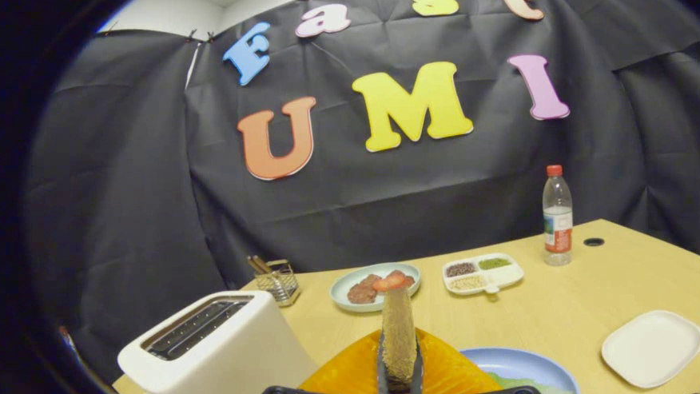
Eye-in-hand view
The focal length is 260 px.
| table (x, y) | column 578, row 298 |
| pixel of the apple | not in view |
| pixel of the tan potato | tan potato not visible |
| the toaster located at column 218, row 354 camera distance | 14 cm |
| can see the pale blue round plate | YES |
